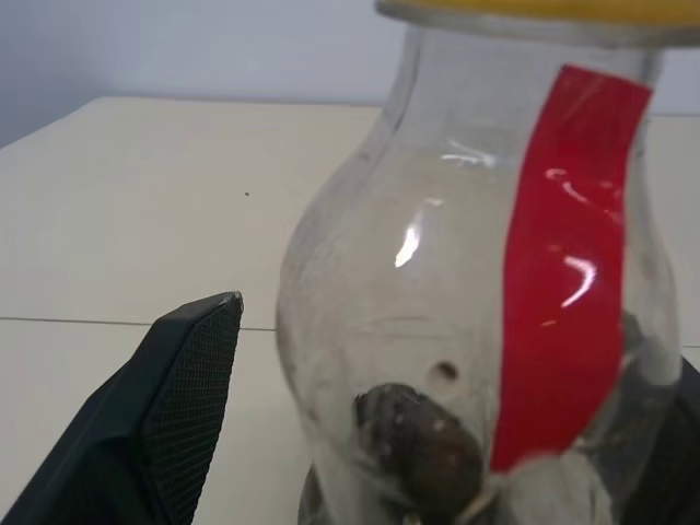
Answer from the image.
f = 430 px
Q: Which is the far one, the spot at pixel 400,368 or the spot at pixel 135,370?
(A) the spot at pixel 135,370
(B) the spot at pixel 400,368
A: B
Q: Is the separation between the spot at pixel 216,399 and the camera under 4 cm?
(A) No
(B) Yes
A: A
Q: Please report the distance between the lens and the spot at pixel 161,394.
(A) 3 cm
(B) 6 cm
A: B
